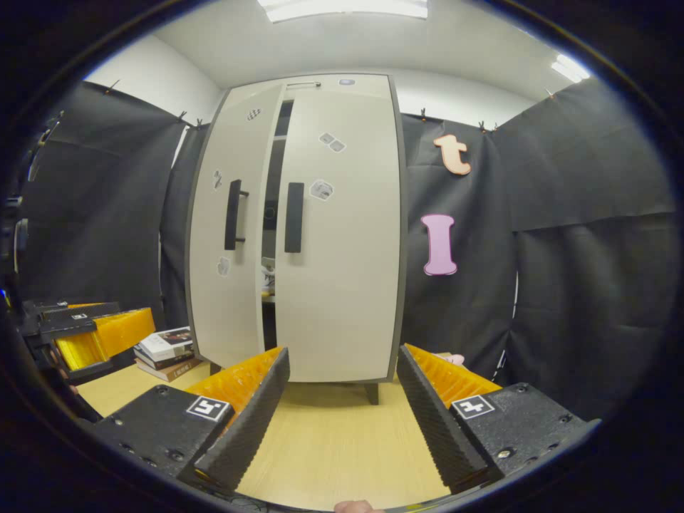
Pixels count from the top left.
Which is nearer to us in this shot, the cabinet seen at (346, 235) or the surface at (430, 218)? The cabinet seen at (346, 235).
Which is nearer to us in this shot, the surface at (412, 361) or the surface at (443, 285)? The surface at (412, 361).
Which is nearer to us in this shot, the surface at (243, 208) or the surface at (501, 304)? The surface at (243, 208).
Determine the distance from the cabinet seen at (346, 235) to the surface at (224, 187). 0.289 m.
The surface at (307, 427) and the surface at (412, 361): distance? 0.454 m.
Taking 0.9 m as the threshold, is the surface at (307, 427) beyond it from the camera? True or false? False.
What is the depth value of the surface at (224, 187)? 0.422 m.
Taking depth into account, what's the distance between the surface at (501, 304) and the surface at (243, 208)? 1.255 m.
